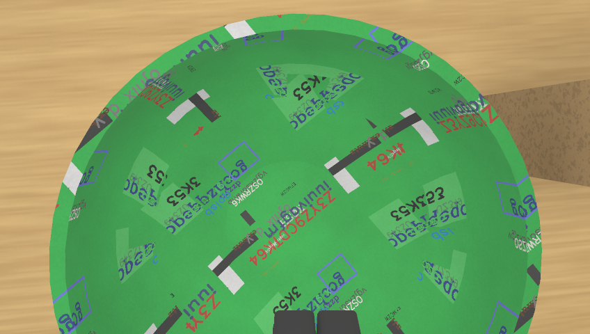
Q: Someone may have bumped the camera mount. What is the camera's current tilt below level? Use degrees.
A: 84°.
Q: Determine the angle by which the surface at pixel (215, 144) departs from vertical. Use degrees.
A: 49°.
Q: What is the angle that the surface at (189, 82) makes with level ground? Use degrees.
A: 75°.
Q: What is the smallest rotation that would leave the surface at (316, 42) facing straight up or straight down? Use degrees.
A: 84°.
